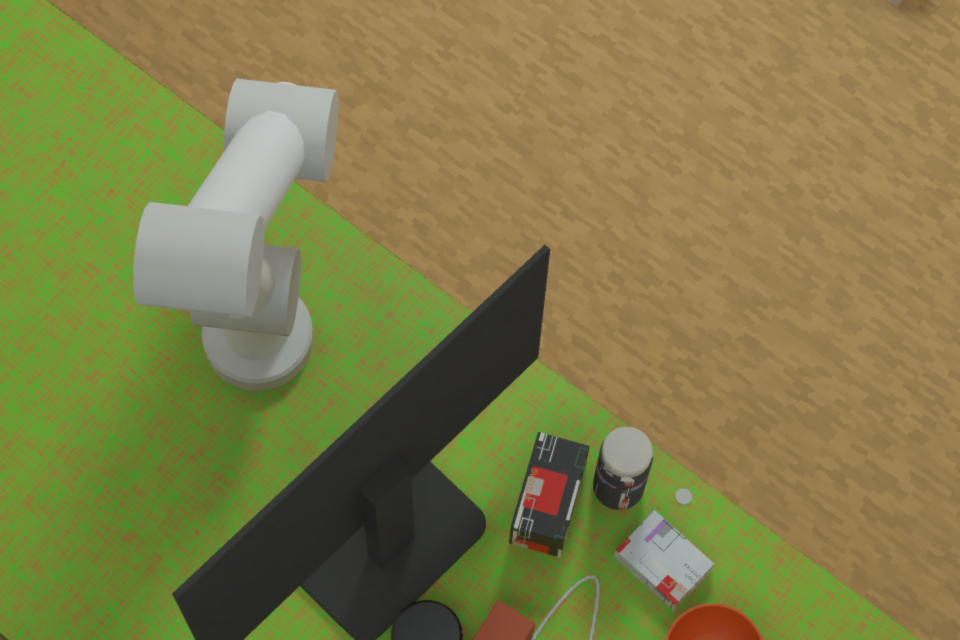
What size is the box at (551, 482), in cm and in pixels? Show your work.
Real size ~ 13.6 cm
Edge pixels: (533, 549), (563, 439)
Size in the image = sqrt((563 - 533)**2 + (549 - 439)**2) = 114 px
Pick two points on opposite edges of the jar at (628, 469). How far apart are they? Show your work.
Real size ~ 6.1 cm
Edge pixels: (597, 462), (648, 474)
Size in the image = sqrt((648 - 597)**2 + (474 - 462)**2) = 52 px
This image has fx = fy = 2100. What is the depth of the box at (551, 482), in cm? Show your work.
Depth = focal length * real size / size in the image = 2100 * 13.6 / 114 = 250.5 cm
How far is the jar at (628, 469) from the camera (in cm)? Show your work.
Depth = focal length * real size / size in the image = 2100 * 6.1 / 52 = 246.3 cm
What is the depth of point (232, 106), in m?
2.336
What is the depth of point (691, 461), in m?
3.353
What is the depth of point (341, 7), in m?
3.648
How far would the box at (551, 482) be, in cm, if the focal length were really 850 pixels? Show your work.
Depth = focal length * real size / size in the image = 850 * 13.6 / 114 = 101.4 cm
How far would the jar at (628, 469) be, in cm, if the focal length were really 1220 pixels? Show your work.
Depth = focal length * real size / size in the image = 1220 * 6.1 / 52 = 143.1 cm
